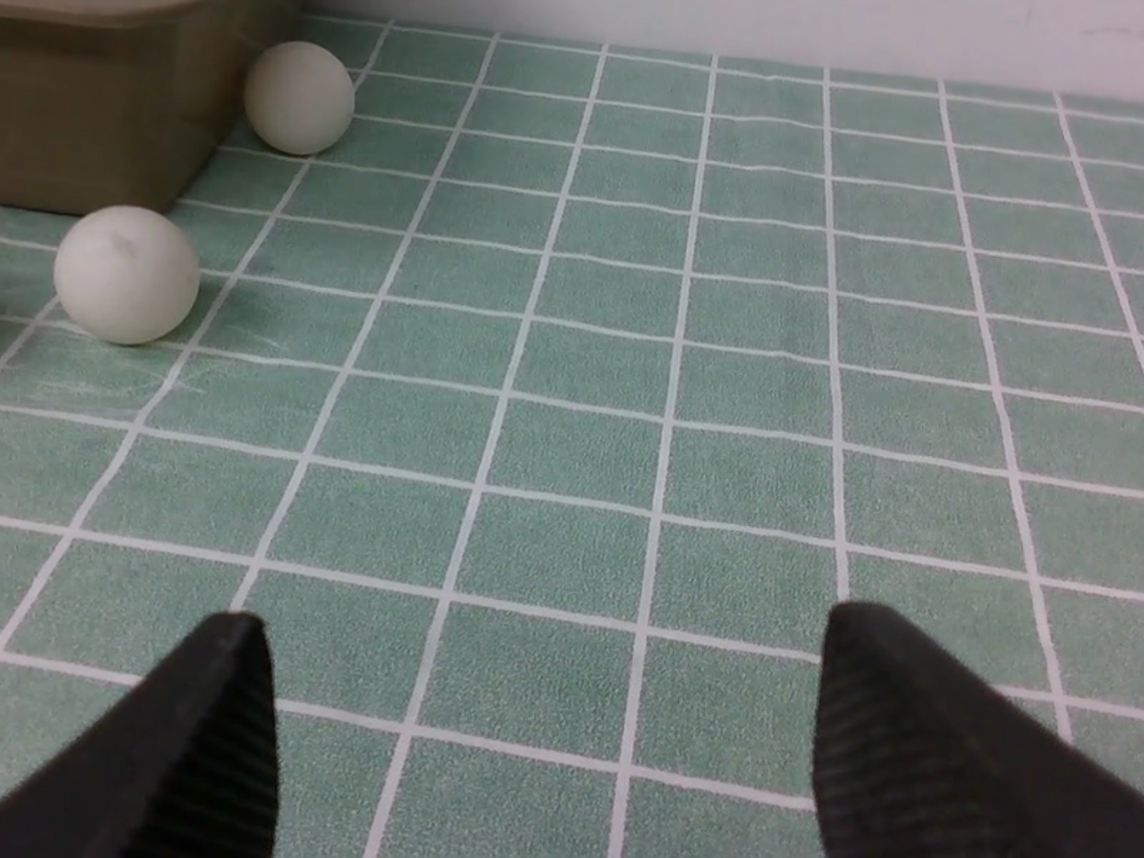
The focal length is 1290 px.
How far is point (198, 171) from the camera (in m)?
0.45
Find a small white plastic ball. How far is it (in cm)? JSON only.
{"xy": [128, 264], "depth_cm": 35.5}
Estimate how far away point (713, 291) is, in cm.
41.1
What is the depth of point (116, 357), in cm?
36.9
